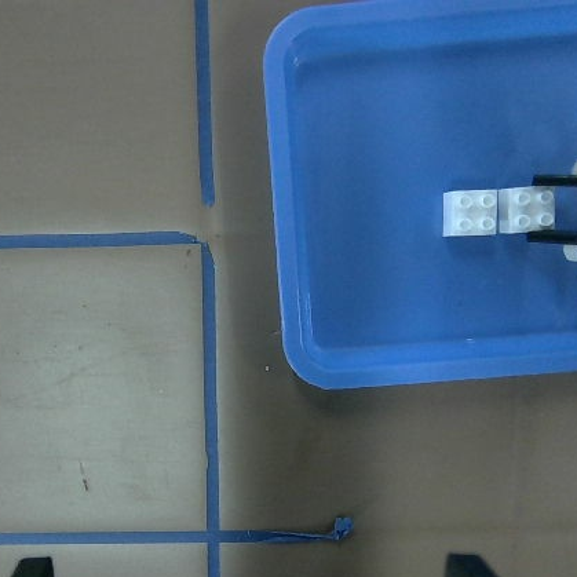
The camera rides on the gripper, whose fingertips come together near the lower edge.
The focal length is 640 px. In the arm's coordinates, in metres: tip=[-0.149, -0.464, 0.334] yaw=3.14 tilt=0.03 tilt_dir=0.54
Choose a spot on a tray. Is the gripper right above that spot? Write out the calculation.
Tray: at (419, 372)
Spot straight below the gripper: (231, 352)
Error right in the image: about 0.137 m
Error up in the image: about -0.011 m
Image right, in the arm's axes = (cos(yaw), sin(yaw)) = (cos(3.14), sin(3.14)) = (-1.000, 0.002)
Image up, in the arm's axes = (-sin(yaw), cos(yaw)) = (-0.002, -1.000)
Move = error right * image right + error up * image up = 0.137 * (-1.000, 0.002) + (-0.011) * (-0.002, -1.000) = (-0.137, 0.011) m
Goal = tip + move = (-0.149, -0.464) + (-0.137, 0.011) = (-0.286, -0.453) m
Distance to move = sqrt((-0.137)^2 + 0.011^2) = 0.137 m
Lined up (within 0.02 m)? 0.137 >= 0.02, so no
